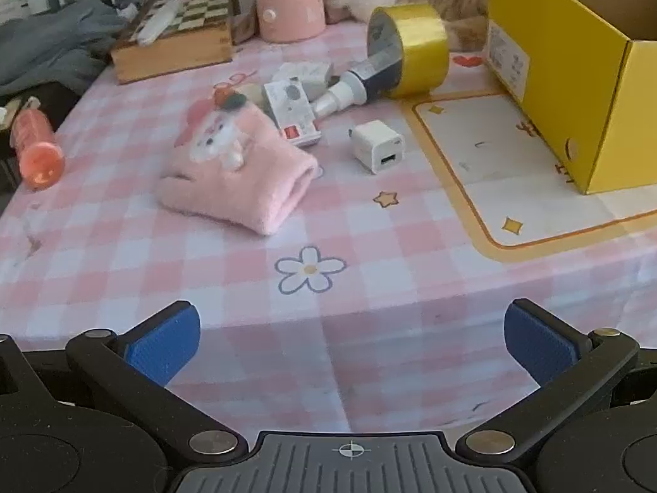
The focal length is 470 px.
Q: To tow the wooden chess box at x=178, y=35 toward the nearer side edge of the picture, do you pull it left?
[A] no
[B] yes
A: B
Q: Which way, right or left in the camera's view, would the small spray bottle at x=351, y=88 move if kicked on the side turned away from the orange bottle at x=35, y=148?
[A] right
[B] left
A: B
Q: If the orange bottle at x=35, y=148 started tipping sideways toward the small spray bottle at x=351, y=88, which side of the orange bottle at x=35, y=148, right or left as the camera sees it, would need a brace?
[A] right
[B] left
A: A
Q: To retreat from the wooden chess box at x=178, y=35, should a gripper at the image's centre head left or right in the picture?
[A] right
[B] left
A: A
